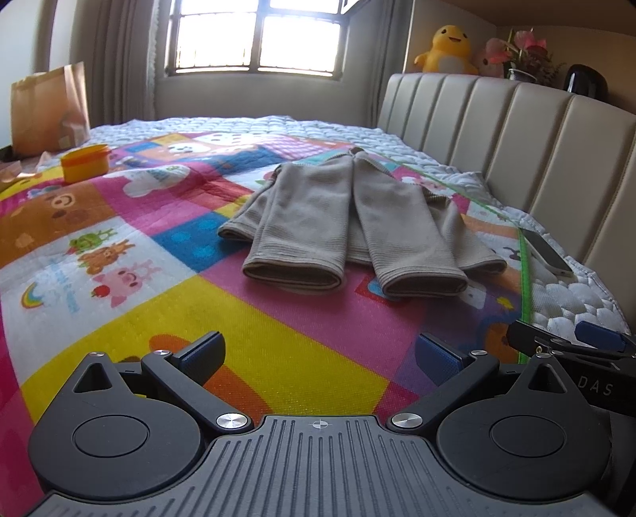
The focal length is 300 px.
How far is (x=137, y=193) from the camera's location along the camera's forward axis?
1.268 feet

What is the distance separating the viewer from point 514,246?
15.27 inches

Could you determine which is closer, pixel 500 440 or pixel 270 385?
pixel 500 440

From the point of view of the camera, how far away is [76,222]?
29.4 centimetres

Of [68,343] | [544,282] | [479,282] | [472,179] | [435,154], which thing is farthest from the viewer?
[435,154]

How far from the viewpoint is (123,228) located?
31.1 cm

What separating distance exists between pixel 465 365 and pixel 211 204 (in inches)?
14.83

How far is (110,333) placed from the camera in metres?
0.179

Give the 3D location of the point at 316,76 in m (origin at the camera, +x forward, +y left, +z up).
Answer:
(1.941, 0.020, 1.401)

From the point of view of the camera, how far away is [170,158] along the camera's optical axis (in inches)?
22.83

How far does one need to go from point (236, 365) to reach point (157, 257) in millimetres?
160

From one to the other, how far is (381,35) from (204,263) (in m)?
2.272

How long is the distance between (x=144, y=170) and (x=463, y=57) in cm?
146.0

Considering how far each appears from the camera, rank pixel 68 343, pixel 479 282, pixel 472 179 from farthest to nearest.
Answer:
pixel 472 179
pixel 479 282
pixel 68 343

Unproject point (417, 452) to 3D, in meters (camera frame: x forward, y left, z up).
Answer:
(0.050, -0.020, -0.039)

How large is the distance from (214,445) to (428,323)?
0.721ft

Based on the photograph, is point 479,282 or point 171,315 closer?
point 171,315

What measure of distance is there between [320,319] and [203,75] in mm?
2288

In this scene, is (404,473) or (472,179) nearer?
(404,473)

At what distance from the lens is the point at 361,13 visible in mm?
1634

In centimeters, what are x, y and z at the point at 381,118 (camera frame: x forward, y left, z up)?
(136.7, -31.9, 73.2)

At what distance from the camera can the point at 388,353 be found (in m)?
0.206

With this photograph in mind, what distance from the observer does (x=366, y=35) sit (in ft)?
5.732
